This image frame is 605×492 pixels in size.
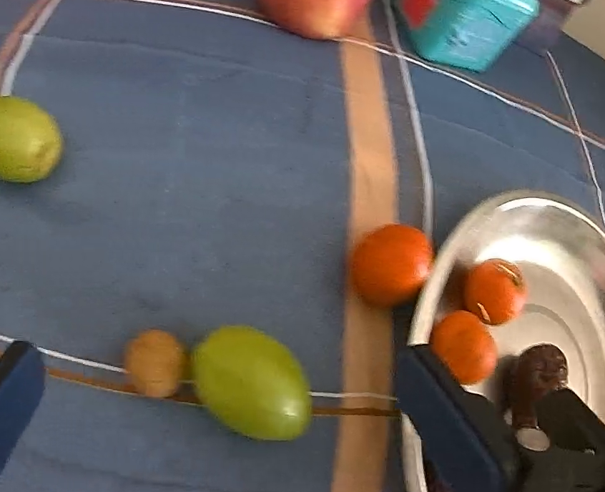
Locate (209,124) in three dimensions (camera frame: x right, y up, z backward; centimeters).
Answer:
(-4.6, 6.2, -21.2)

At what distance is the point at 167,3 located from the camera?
0.779 ft

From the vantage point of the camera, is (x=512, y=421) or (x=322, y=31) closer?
(x=512, y=421)

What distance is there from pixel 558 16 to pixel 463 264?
29.6 cm

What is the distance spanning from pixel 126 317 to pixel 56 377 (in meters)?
0.040

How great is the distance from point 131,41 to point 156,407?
7.73 inches

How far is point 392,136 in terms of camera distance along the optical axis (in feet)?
0.791

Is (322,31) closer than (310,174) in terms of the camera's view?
No

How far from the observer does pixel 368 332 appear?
20.3cm

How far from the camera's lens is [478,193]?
249 millimetres

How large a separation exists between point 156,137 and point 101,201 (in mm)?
43

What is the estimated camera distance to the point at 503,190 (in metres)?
0.260

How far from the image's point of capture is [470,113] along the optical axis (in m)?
0.279

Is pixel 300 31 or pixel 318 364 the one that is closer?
pixel 318 364

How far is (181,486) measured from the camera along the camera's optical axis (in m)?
0.154

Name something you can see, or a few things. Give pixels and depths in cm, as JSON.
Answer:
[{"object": "teal tin", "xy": [460, 14], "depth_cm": 25.0}, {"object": "small brown fruit", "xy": [156, 361], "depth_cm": 15.1}, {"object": "green fruit", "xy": [252, 382], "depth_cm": 15.0}]

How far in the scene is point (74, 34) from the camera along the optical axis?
0.208 metres

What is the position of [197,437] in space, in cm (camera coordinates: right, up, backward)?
(-4.0, -7.8, -16.3)
